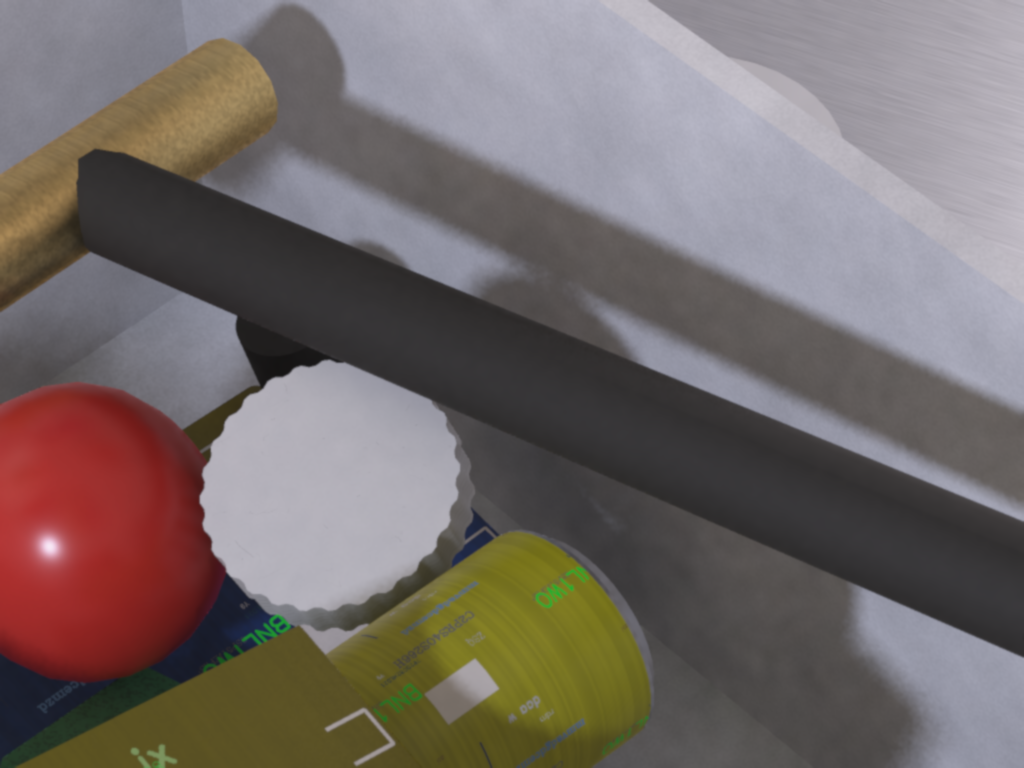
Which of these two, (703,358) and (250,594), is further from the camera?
(703,358)

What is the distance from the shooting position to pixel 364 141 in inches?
38.02

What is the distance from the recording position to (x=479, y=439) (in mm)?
1010

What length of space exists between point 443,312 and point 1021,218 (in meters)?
0.332

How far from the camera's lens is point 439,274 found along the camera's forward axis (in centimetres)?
97.4

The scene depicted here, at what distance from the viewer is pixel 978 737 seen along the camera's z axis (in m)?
0.891

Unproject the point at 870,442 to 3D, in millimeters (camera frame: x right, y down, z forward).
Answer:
(83, 13, 855)

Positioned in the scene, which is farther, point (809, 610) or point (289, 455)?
point (809, 610)

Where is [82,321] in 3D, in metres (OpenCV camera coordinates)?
(-0.122, -0.018, 1.052)

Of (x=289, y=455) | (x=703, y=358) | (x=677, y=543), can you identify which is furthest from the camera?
(x=677, y=543)

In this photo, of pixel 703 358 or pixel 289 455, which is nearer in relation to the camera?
pixel 289 455

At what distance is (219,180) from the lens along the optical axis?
1.046 m

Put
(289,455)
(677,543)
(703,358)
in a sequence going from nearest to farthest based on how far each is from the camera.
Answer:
(289,455) < (703,358) < (677,543)

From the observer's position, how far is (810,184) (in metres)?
0.815

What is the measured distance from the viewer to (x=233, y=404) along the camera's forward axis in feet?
3.442

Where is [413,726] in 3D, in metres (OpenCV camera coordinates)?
(-0.020, 0.071, 0.770)

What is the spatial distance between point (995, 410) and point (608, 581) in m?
0.092

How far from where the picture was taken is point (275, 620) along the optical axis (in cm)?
91.1

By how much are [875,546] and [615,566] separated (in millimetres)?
253

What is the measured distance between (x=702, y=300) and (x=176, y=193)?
0.415ft

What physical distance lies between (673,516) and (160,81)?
6.80 inches

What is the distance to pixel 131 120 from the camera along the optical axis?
0.887m

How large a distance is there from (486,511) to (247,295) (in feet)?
0.648
